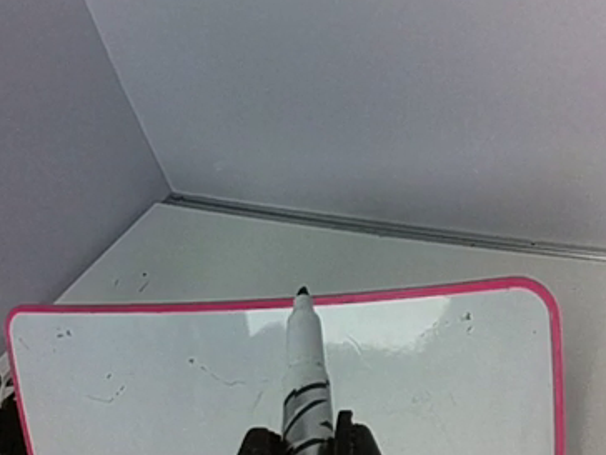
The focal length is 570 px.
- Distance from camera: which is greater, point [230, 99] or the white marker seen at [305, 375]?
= point [230, 99]
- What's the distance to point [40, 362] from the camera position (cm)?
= 42
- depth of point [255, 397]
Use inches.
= 14
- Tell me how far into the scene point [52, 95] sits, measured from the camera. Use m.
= 0.87
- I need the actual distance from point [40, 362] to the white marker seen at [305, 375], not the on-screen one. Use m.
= 0.39
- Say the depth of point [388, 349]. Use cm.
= 33
